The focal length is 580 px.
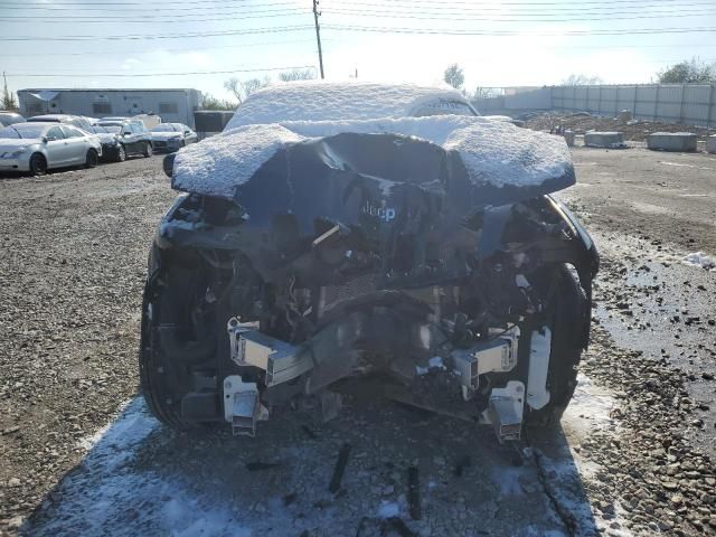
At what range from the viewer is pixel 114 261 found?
6.97m

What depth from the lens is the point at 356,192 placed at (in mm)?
2557

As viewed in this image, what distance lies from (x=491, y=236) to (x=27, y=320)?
426cm

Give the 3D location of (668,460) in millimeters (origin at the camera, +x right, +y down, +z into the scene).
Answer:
(1565, 967, 2918)

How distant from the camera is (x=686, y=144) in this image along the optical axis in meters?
22.7

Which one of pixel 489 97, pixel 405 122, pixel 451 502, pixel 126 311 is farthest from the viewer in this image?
pixel 489 97

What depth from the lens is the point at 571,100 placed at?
5031 centimetres

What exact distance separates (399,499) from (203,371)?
3.61ft

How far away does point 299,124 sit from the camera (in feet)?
11.1

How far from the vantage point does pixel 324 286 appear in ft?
8.75

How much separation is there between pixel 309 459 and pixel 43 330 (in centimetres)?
298

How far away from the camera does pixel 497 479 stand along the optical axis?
279 cm

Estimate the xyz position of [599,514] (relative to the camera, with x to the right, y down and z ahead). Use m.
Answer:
(1.06, 1.08, 2.55)

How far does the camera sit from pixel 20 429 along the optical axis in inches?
130

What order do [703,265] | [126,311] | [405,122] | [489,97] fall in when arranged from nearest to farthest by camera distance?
[405,122], [126,311], [703,265], [489,97]

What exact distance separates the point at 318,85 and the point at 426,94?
807 mm

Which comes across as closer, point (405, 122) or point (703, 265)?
point (405, 122)

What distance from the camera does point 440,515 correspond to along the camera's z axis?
2543mm

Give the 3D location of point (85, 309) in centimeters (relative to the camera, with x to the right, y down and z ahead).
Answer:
(-247, 37, 525)

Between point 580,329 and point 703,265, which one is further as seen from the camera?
point 703,265

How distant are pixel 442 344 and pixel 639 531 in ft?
3.72

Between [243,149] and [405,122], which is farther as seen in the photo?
[405,122]

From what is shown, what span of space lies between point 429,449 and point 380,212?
4.37 ft
